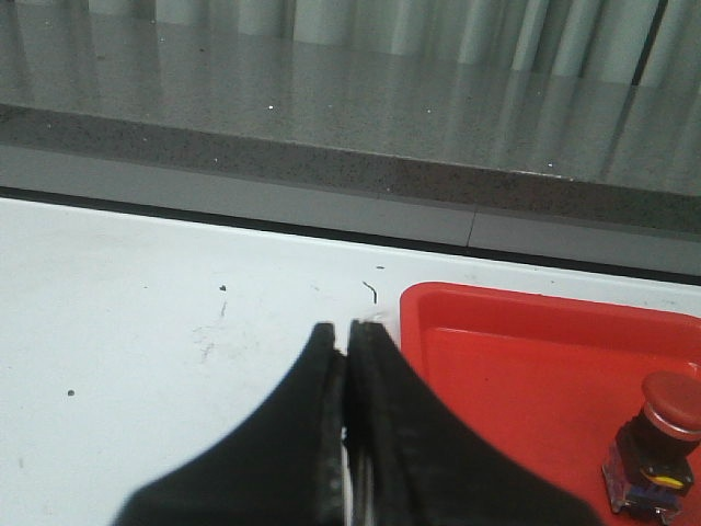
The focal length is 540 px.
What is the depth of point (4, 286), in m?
0.417
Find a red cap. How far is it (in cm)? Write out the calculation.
Location: (673, 393)
Endpoints: (671, 373), (671, 435)
Apparent span = 435 − 373 = 62 px
Actual span ≈ 3.2 cm
Distance = focal length × actual span / apparent span = 540 × 3.2 / 62 = 27.9 cm
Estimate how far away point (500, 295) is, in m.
0.425
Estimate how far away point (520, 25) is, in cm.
106.9
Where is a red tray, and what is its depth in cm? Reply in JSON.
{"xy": [541, 373], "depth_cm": 39.4}
